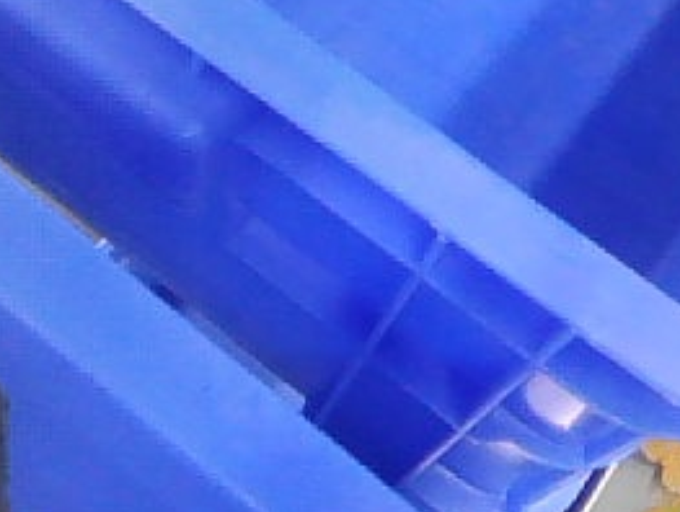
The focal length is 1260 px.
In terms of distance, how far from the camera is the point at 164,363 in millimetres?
189

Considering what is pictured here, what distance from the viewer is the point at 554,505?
315 millimetres

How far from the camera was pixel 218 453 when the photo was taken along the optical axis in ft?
0.610

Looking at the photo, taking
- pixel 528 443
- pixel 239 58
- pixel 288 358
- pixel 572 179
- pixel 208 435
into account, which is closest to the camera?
pixel 208 435

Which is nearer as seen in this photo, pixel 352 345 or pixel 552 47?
pixel 352 345

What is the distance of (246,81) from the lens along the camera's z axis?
0.207 metres

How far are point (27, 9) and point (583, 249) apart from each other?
0.106m

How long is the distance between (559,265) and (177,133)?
70 mm

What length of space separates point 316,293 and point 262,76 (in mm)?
70

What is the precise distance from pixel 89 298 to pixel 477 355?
8.3 centimetres

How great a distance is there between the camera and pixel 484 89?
16.05 inches

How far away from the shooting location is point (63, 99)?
0.773 feet

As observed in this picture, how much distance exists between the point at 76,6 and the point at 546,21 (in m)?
0.235

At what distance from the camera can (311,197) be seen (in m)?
0.232

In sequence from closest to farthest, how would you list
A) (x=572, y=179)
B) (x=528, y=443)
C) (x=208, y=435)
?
(x=208, y=435) → (x=528, y=443) → (x=572, y=179)

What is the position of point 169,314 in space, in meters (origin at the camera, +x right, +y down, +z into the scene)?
(-0.025, 0.009, 0.192)

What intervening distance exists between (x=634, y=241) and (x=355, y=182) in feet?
0.643

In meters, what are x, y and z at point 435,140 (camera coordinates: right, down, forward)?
(0.016, -0.019, 0.209)

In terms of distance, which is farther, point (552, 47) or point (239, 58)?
point (552, 47)

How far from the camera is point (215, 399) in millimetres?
189

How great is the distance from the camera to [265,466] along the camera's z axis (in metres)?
0.186

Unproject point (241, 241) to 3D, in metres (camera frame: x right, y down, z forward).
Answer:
(-0.020, -0.003, 0.267)

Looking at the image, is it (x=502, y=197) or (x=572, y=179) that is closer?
(x=502, y=197)
